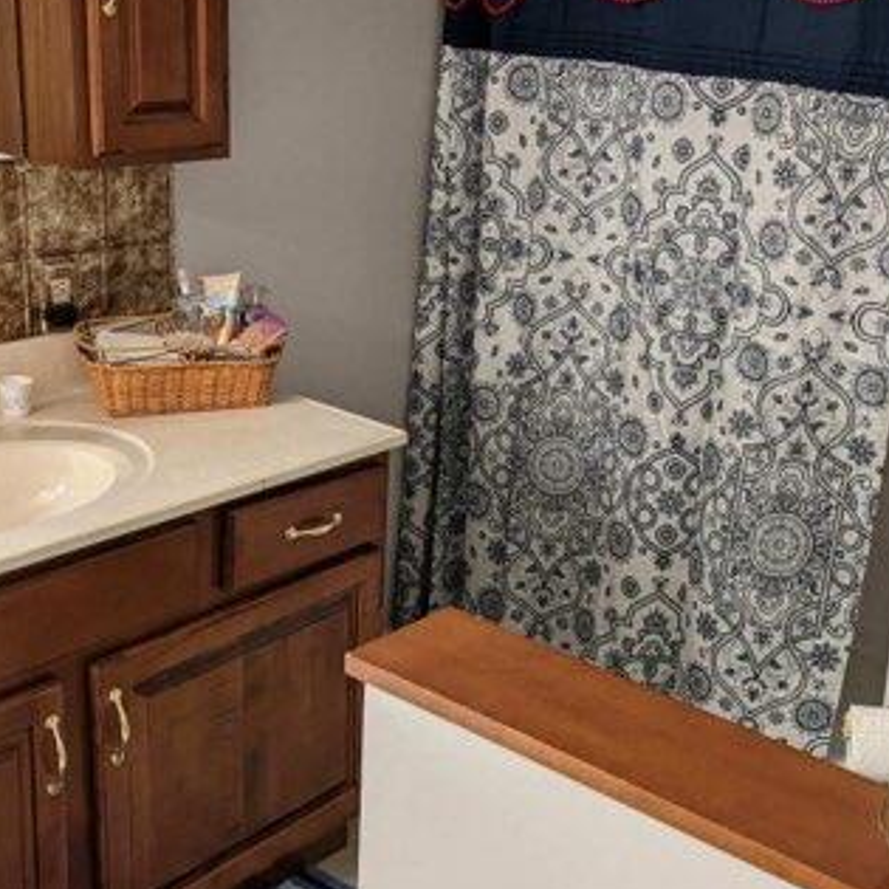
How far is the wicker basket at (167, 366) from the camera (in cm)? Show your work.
Edges: (77, 350), (284, 343)
Real size ≈ 33.6 cm
Apparent size = √((284 − 77)² + (350 − 343)²) = 207 px
Focal length ≈ 1470 px
Distance from the camera = focal length × real size / apparent size = 1470 × 33.6 / 207 = 238.6 cm
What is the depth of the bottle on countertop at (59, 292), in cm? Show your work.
Edges: (62, 261), (61, 331)
Real size ≈ 11.5 cm
Apparent size = √((62 − 61)² + (331 − 261)²) = 70 px
Distance from the camera = focal length × real size / apparent size = 1470 × 11.5 / 70 = 241.5 cm
